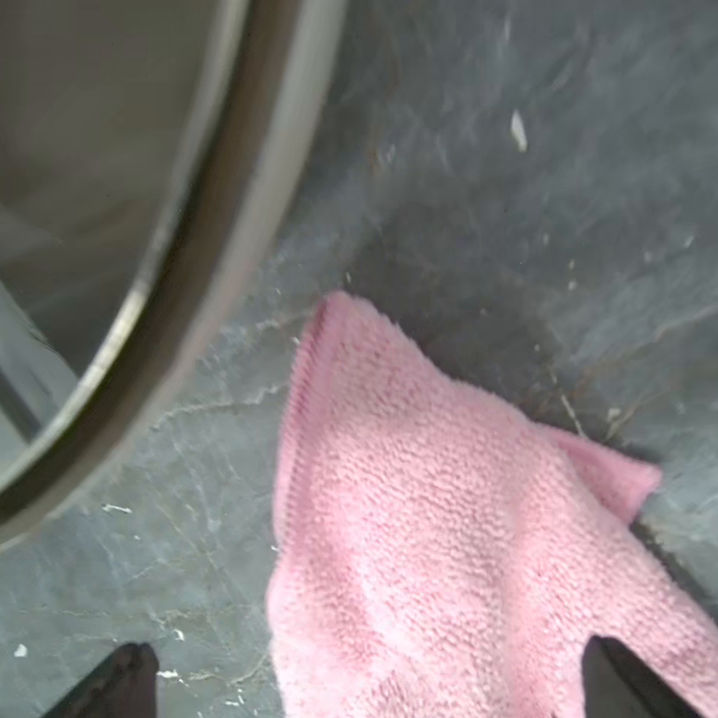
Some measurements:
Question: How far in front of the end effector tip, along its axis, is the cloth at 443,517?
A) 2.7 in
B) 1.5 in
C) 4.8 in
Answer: B

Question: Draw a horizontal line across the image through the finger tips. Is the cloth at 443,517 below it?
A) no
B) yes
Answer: A

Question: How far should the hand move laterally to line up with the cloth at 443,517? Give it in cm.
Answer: right: 1.8 cm

